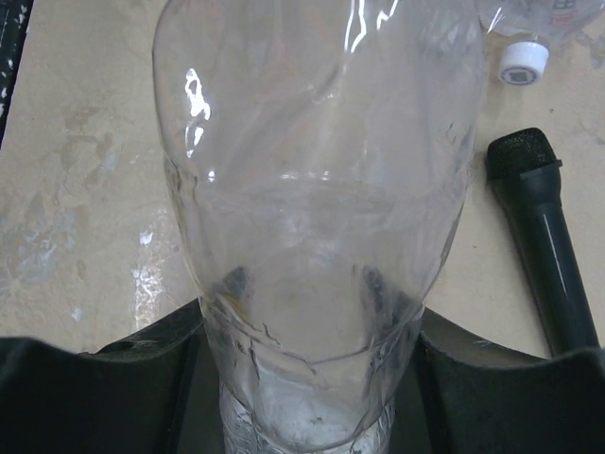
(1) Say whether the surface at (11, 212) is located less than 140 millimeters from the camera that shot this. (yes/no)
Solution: No
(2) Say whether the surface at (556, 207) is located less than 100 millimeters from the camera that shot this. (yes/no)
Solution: No
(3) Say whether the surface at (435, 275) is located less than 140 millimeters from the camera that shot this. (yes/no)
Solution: No
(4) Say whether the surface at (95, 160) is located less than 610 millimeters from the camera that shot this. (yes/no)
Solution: Yes
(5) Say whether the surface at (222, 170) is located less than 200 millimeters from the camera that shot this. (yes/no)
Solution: No
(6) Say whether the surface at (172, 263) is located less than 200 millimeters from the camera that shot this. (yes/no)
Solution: No
